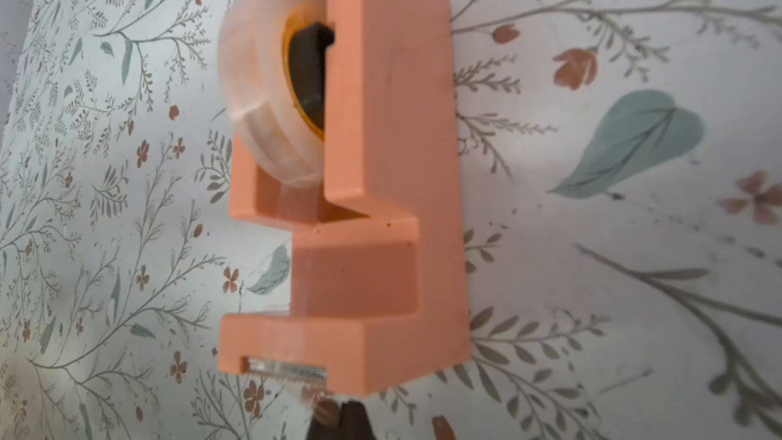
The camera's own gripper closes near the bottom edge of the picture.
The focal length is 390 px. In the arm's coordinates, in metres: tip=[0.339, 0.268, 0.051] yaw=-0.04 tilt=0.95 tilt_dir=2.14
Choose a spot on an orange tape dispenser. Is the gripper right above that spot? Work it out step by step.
Orange tape dispenser: at (335, 30)
Spot straight below the gripper: (416, 403)
Gap right in the picture ≈ 0.016 m, ignoring height (the point only appears left of the landing spot because of the viewpoint)
Gap up in the picture ≈ 0.083 m
Picture right, in the arm's axes = (cos(yaw), sin(yaw)) = (cos(-0.04), sin(-0.04)) = (0.999, -0.040)
Picture up, in the arm's axes = (-sin(yaw), cos(yaw)) = (0.040, 0.999)
Move = gap right · picture right + gap up · picture up = 0.016 · (0.999, -0.040) + 0.083 · (0.040, 0.999) = (0.019, 0.082) m
Target = tip + move = (0.339, 0.268) + (0.019, 0.082) = (0.358, 0.350) m
Distance to move = √(0.019² + 0.082²) = 0.084 m
Lined up (within 0.02 m)? 0.084 ≥ 0.02, so no
